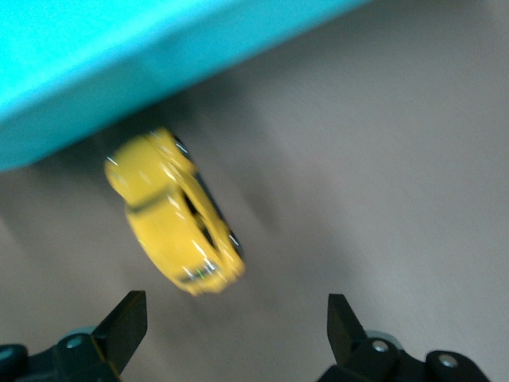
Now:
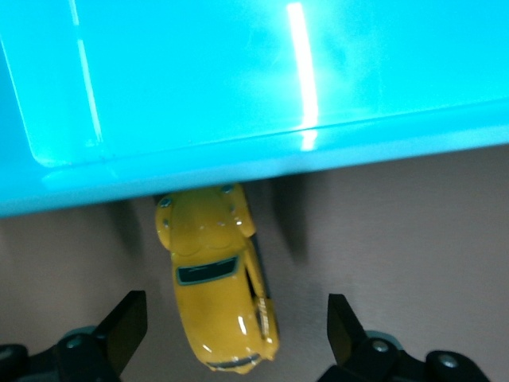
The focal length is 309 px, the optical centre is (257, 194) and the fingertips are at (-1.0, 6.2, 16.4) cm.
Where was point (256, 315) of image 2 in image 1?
[203, 232]
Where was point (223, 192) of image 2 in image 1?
[149, 135]
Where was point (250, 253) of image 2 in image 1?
[187, 180]
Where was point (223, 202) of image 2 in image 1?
[152, 145]
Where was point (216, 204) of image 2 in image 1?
[148, 148]
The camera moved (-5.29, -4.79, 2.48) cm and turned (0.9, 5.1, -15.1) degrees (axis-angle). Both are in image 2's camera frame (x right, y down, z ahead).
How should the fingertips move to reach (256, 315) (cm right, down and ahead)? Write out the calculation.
In image 1: (203, 232)
Lens distortion: small
With the camera's turn undone = (203, 232) rotated by (-0.9, -5.1, 15.1) degrees = (165, 218)
Parallax in y = 218 - 315 = -97 px
Pixels from centre = 218 - 194 = 24 px
Depth = (focal length * move down - pixels from centre * move ahead) / parallax = (309 * (-4.79) - 24 * 2.48) / (-97) = (-1480.11 - 59.52) / (-97) = -1539.63 / (-97) = 15.9 cm
Right of the camera = (x - centre x) * depth / focal length = (256 - 257) * 15.9 / 309 = -0.1 cm
Down from the camera = (y - centre y) * depth / focal length = (315 - 194) * 15.9 / 309 = 6.2 cm
Offset = (right, down, depth) - fingertips = (-0.1, 6.2, 15.9) - (-1.0, 6.2, 16.4) = (0.9, 0.0, -0.5) cm
Between the fingers? yes
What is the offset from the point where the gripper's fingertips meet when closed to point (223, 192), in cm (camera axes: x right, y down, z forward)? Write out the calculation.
In image 1: (149, 135)
Lens distortion: small
With the camera's turn undone = (149, 135) rotated by (-0.9, -5.1, 15.1) degrees = (137, 108)
Parallax in x = 137 - 223 = -86 px
Pixels from centre = 137 - 257 = -120 px
Depth = (focal length * move right - pixels from centre * move ahead) / parallax = (309 * (-5.29) - (-120) * 2.48) / (-86) = (-1634.61 - (-297.6)) / (-86) = -1337.01 / (-86) = 15.5 cm
Right of the camera = (x - centre x) * depth / focal length = (223 - 257) * 15.5 / 309 = -1.7 cm
Down from the camera = (y - centre y) * depth / focal length = (192 - 194) * 15.5 / 309 = -0.1 cm
Offset = (right, down, depth) - fingertips = (-1.7, -0.1, 15.5) - (-1.0, 6.2, 16.4) = (-0.7, -6.3, -0.9) cm
Between the fingers? no
